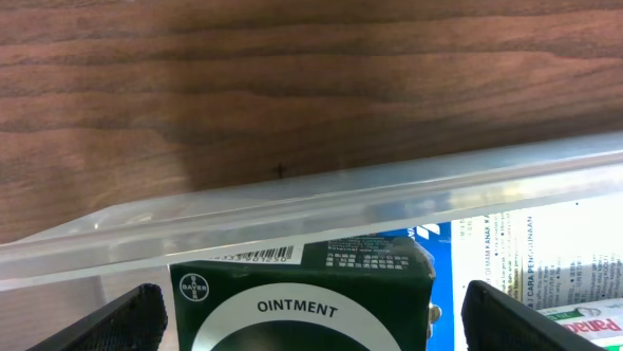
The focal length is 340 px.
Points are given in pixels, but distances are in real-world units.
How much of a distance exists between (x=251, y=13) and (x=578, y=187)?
0.143m

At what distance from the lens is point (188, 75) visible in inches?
5.63

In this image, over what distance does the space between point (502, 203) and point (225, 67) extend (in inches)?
4.75

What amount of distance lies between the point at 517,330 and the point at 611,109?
0.475 ft

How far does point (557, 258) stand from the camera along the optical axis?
13.0 centimetres

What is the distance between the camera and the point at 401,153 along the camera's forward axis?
0.155 meters

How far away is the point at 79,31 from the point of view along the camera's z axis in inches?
5.40

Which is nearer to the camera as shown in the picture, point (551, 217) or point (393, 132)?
point (551, 217)

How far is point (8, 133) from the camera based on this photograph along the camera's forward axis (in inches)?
5.52

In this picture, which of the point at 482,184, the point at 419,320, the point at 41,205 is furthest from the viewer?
the point at 41,205

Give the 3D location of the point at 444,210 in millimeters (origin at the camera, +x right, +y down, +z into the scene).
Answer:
(46, 12, 120)

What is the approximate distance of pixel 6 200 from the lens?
0.144 metres

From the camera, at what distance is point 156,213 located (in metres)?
0.140

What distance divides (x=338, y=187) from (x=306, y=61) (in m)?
0.055

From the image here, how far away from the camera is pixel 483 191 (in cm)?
12.5

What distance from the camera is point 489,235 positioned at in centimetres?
12.6

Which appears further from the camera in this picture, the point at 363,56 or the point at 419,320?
the point at 363,56

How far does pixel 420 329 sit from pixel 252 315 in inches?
1.58

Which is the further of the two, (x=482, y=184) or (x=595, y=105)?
(x=595, y=105)

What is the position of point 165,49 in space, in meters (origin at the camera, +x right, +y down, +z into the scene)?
(-0.061, -0.052, 0.141)

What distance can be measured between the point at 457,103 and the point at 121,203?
0.155 m

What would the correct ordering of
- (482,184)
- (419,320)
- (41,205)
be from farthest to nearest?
(41,205)
(482,184)
(419,320)

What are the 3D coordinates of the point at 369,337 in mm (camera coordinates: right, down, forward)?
(14, 39, 82)
